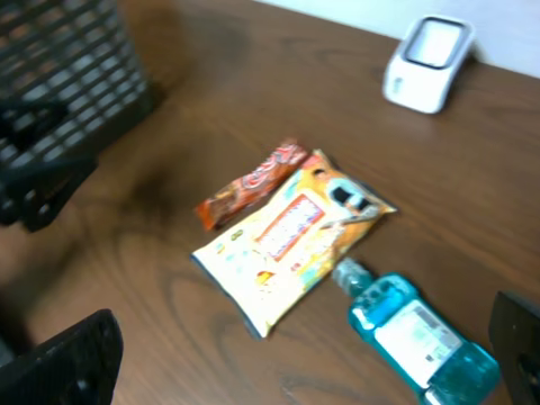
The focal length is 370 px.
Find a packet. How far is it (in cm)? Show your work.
Pixel: (268, 259)
Endpoints: (230, 294), (349, 178)
Size in the image = sqrt((349 - 230)^2 + (294 - 178)^2) = 166 px
Physical size ≈ 19.6 cm
Distance = focal length * physical size / size in the image = 370 * 19.6 / 166 = 43.7 cm
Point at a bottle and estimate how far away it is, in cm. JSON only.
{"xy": [448, 369], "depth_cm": 32.2}
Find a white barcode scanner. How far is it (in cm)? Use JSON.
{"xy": [433, 50], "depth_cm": 52.0}
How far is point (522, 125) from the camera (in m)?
0.518
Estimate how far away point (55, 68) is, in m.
0.474
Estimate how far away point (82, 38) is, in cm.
48.0
